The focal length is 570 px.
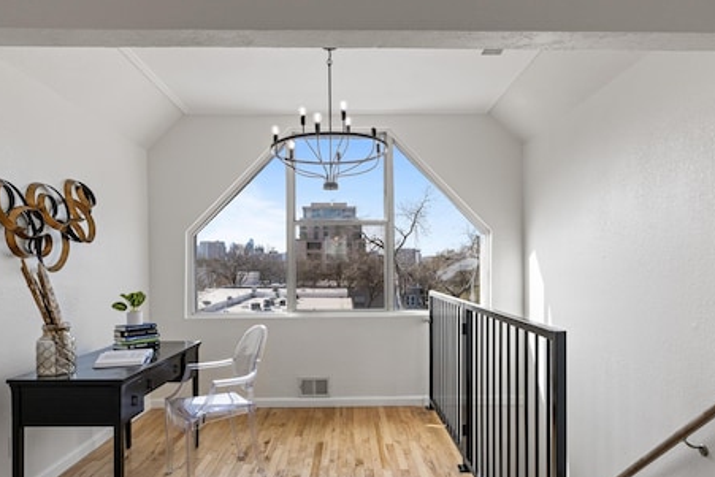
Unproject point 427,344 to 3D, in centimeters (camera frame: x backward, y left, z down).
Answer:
(-517, -64, 97)

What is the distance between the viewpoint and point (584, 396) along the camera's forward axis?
3.80 meters

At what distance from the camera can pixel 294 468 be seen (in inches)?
141

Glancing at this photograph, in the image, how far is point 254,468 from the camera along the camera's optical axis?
11.8ft

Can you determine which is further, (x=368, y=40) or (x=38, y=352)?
(x=38, y=352)

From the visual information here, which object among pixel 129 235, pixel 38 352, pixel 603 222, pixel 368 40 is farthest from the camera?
pixel 129 235

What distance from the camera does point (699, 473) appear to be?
2.56m

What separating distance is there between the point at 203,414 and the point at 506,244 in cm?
314

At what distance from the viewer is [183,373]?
3.88 meters

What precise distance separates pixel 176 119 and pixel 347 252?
1940mm

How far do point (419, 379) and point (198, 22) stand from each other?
13.0 feet

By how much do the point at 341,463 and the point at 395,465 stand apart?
35 cm

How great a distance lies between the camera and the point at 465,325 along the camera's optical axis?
3363 millimetres

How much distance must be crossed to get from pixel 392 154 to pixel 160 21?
3.58 m

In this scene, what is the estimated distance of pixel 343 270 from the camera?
5.38 metres

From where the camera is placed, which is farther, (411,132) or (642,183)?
(411,132)

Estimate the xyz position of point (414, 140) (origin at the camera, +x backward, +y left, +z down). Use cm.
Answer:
(-528, -52, -89)

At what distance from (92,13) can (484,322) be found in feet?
7.33

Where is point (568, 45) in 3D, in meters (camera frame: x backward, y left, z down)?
(-2.09, -0.76, -0.69)

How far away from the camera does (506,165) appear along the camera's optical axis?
5287 mm

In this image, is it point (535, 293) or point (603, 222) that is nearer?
point (603, 222)

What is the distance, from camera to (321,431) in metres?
4.38

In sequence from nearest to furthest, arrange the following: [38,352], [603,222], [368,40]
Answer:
1. [368,40]
2. [38,352]
3. [603,222]
